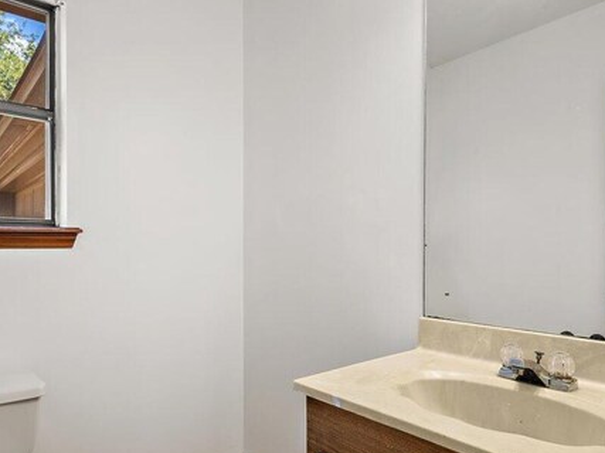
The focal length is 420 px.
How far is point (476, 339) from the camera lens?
1330mm

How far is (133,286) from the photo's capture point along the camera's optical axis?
5.98 feet

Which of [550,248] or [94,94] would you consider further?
[94,94]

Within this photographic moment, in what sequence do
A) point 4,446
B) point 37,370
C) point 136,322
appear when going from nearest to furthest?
point 4,446 < point 37,370 < point 136,322

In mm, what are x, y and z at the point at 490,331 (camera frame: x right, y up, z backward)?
(555, -318, -1308)

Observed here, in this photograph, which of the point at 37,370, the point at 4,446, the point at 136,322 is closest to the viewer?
the point at 4,446

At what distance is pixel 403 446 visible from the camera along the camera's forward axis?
33.6 inches

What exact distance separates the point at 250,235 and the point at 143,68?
939 mm

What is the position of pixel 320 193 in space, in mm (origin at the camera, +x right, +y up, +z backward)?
(72, 141, -1874)

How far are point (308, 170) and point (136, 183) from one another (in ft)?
2.53

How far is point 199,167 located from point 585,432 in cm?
176

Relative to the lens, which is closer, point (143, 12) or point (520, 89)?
point (520, 89)

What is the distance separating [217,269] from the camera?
215 cm

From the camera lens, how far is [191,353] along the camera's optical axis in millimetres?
2014

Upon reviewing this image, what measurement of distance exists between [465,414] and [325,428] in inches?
16.0

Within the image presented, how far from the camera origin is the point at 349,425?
95cm

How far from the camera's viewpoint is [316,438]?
1023 mm

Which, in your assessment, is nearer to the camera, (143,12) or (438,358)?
(438,358)

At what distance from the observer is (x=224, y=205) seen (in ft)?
7.20

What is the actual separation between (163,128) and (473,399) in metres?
1.65

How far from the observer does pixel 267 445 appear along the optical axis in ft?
6.71

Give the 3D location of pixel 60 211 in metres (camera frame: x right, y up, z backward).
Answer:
(-0.98, 0.06, -1.63)

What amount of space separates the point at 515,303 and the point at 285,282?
1002mm
